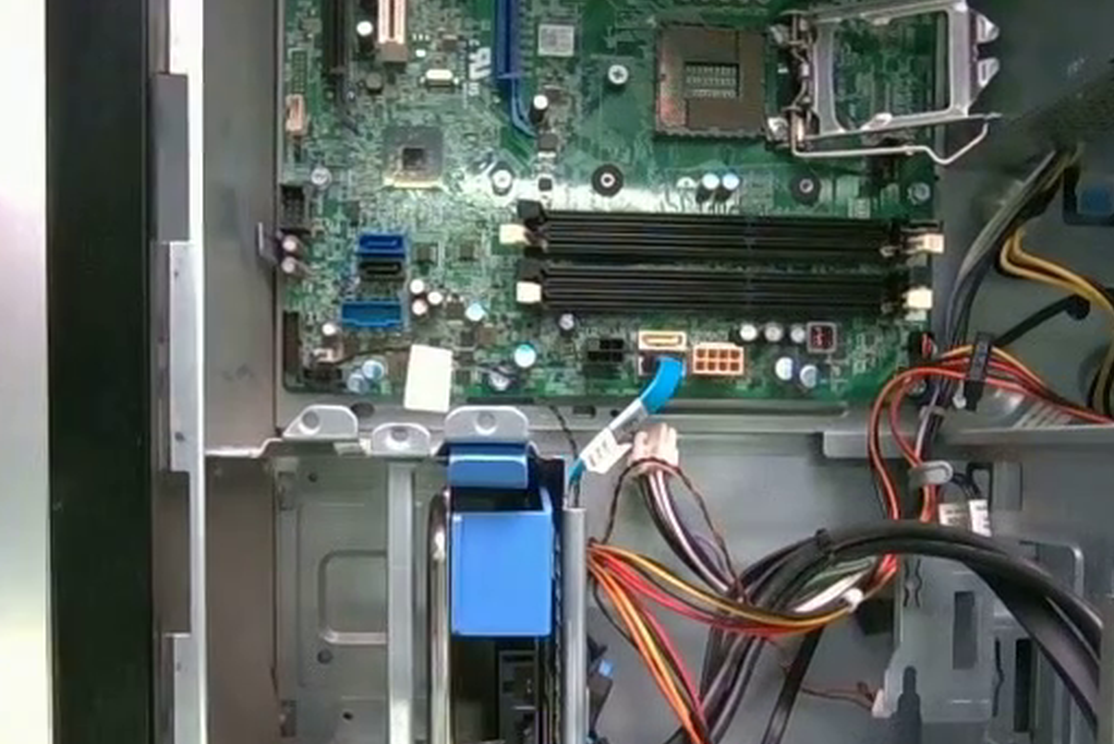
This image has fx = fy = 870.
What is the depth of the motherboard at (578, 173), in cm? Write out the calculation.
Physical size ~ 24.5 cm
Opposite edges: (280, 173), (934, 173)
Size in pixels = 934 - 280 = 654 px
Distance from the camera = focal length * physical size / size in pixels = 870 * 24.5 / 654 = 32.6 cm
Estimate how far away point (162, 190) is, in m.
0.164
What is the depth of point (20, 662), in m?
0.331
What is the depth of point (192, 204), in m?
0.167
